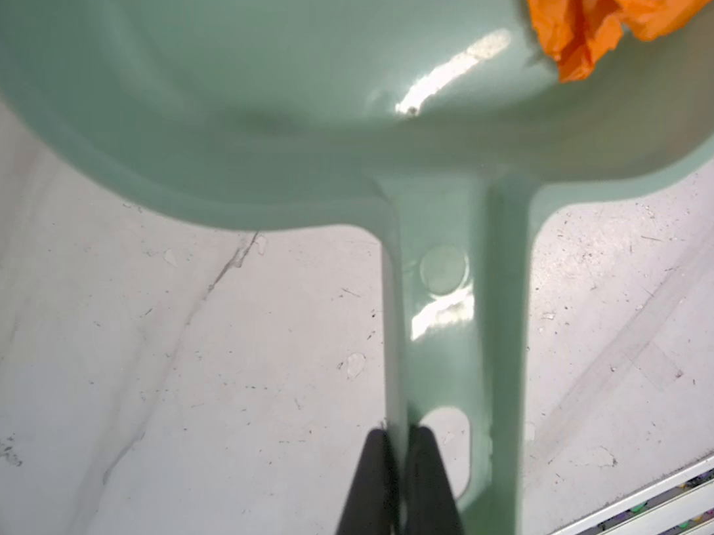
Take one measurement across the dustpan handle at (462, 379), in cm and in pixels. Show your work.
Physical size ~ 2.7 cm
Endpoints: (386, 379), (524, 379)
Size in pixels = 524 - 386 = 138 px
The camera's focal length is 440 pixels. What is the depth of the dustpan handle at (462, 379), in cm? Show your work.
Distance = focal length * physical size / size in pixels = 440 * 2.7 / 138 = 8.6 cm
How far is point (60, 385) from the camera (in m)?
0.286
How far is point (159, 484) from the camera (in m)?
0.303
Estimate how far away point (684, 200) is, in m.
0.268
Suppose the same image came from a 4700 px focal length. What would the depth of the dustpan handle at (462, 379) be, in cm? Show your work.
Distance = focal length * physical size / size in pixels = 4700 * 2.7 / 138 = 92.0 cm
